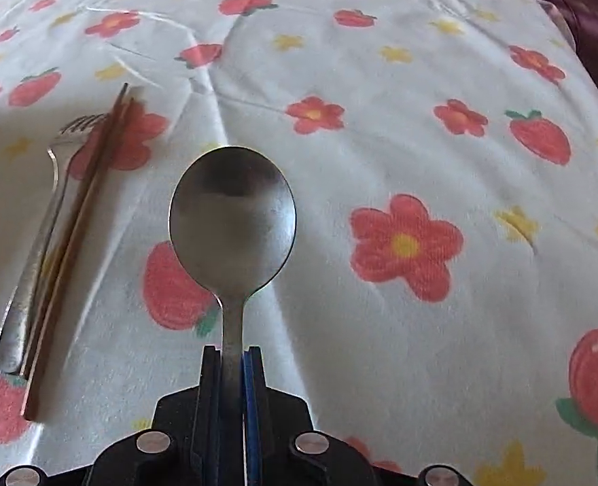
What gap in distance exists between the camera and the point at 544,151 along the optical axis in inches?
9.15

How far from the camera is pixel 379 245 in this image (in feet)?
0.624

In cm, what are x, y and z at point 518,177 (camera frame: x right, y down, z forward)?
(12.8, -3.8, 21.8)

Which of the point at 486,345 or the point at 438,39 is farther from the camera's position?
the point at 438,39

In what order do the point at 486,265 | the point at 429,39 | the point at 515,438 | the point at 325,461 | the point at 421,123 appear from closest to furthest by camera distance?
the point at 325,461 < the point at 515,438 < the point at 486,265 < the point at 421,123 < the point at 429,39

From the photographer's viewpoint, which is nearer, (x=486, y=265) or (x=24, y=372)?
(x=24, y=372)

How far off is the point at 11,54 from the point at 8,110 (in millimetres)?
119

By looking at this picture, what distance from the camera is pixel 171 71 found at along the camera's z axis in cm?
27.2

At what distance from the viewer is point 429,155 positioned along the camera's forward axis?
8.82 inches

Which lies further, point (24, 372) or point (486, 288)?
point (486, 288)

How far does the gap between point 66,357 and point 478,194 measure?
8.54 inches

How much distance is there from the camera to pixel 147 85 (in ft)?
0.861

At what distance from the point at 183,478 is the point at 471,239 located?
0.171 m

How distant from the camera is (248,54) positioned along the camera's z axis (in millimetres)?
281

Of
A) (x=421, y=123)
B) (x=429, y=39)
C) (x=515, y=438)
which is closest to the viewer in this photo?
(x=515, y=438)

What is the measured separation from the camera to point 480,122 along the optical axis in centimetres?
24.3

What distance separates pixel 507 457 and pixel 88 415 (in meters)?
0.171

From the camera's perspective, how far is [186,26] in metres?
0.312

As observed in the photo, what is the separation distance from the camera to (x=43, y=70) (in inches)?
11.39

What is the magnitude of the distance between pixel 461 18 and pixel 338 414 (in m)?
0.358

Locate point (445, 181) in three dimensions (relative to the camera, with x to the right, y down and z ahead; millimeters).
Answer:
(79, -33, 214)

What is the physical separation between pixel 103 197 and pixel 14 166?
8.5 centimetres

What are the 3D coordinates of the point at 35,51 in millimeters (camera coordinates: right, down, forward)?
(-244, -190, 313)
